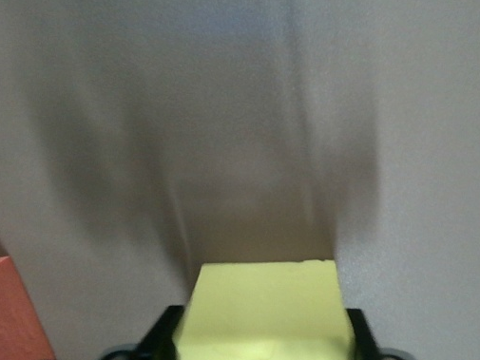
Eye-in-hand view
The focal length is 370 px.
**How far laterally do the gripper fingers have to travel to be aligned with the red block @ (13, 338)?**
Left 11.6 cm.

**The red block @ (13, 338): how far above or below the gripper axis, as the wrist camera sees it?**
Down 0.4 cm.

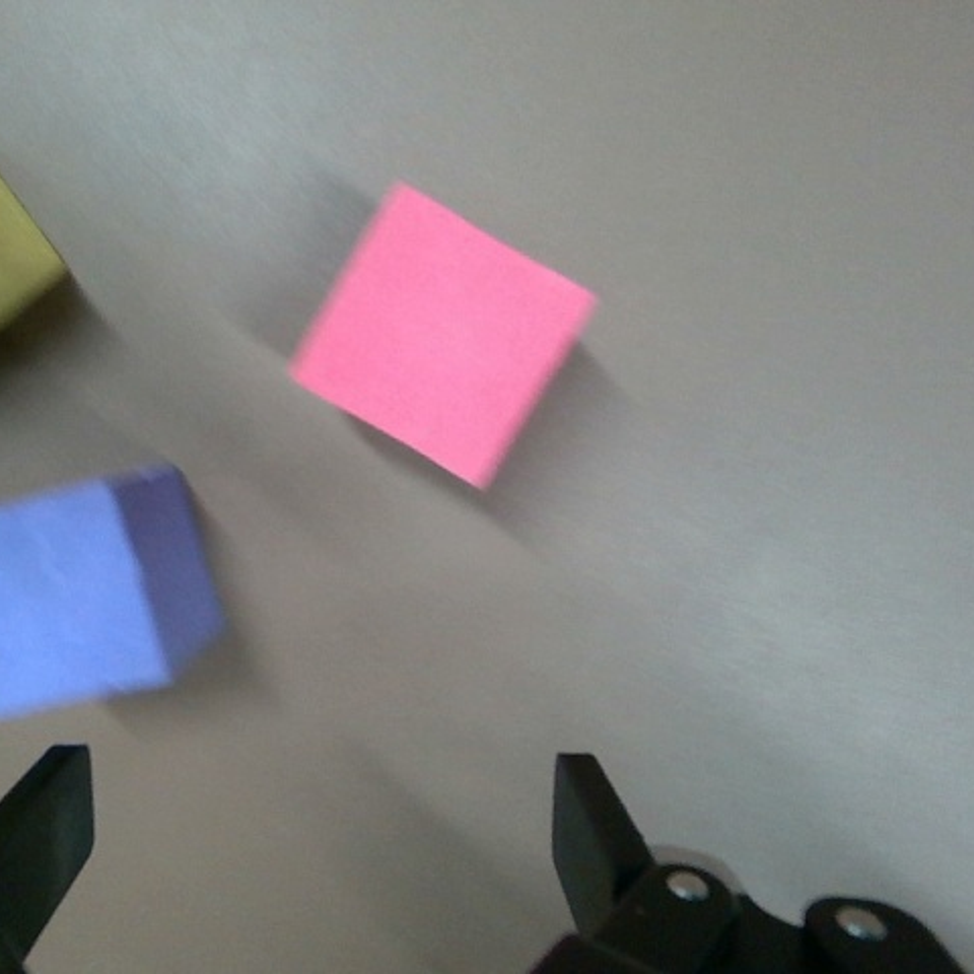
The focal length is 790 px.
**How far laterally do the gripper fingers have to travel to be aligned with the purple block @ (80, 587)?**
Left 7.4 cm.

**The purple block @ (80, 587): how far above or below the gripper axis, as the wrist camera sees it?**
Up 3.1 cm.

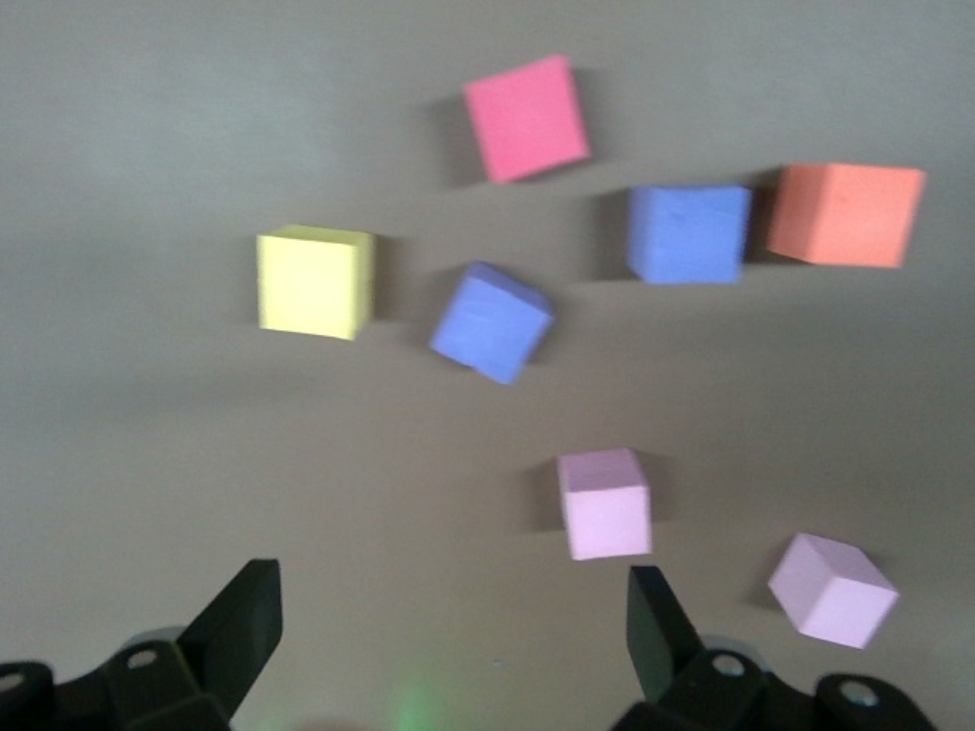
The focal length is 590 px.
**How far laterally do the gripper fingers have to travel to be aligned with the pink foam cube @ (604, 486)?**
Right 9.6 cm.

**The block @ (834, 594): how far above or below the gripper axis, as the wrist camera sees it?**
Down 14.8 cm.

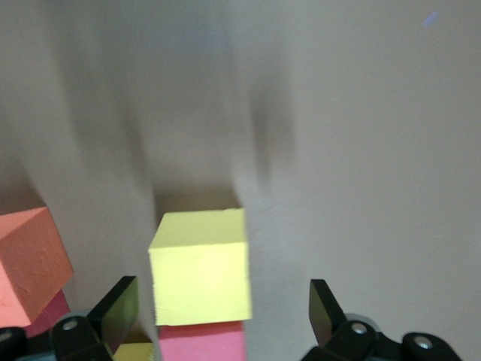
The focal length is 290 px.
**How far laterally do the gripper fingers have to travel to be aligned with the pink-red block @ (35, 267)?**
Left 13.7 cm.

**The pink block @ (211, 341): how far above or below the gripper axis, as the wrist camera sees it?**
Down 4.8 cm.

